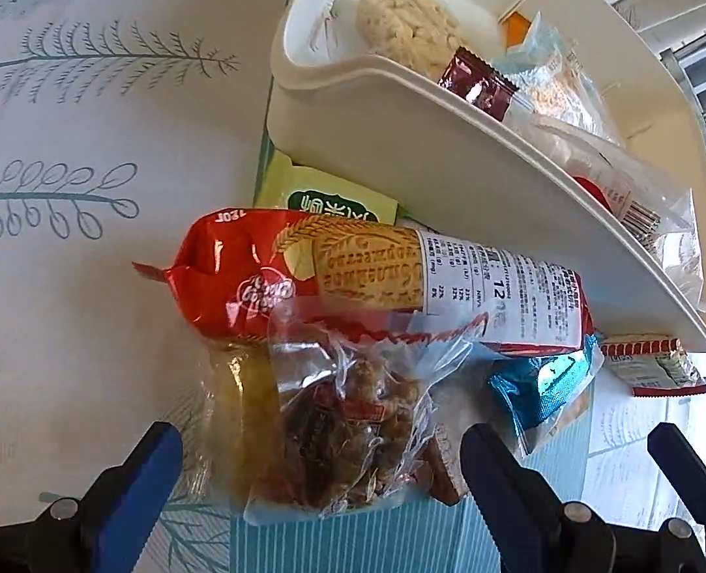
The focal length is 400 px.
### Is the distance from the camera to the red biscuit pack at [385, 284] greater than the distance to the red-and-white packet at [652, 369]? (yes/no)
No.

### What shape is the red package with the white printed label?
Long and roughly cylindrical

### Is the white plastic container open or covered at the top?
Open at the top

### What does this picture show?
Several packaged snacks lie on a leaf-patterned cloth beside a white bin holding more packets, with dark gripper fingers at the bottom edge.

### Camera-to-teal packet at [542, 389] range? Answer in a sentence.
The distance between the lens and the teal packet at [542, 389] is 174 millimeters.

